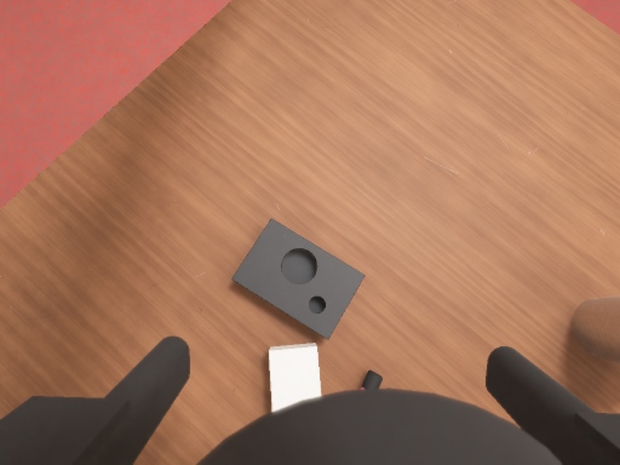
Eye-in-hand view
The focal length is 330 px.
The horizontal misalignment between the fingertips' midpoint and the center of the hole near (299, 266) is 4 cm.
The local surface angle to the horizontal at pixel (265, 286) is 0°.
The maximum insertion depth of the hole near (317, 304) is 1 cm.
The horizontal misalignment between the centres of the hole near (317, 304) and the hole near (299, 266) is 3 cm.
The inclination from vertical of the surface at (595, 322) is 4°.
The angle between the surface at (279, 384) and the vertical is 90°.
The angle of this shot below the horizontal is 79°.
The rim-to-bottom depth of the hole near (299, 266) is 1 cm.
